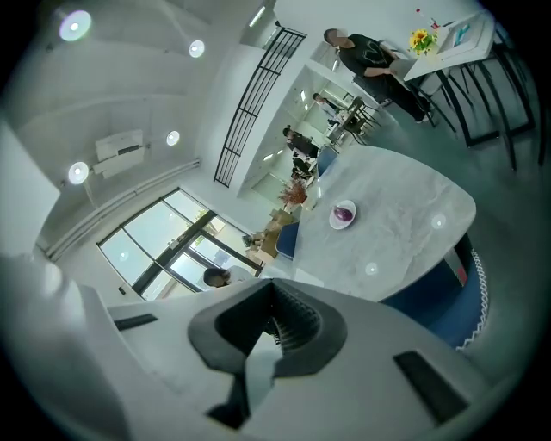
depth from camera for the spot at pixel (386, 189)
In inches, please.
~13.2 in
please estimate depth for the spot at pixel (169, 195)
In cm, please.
~421.2 cm
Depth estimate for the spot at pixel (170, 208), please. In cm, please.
~395.0 cm
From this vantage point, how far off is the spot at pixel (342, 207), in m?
~0.540 m
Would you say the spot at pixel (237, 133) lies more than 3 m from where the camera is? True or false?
True
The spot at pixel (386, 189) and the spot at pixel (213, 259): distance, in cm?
~428.4 cm
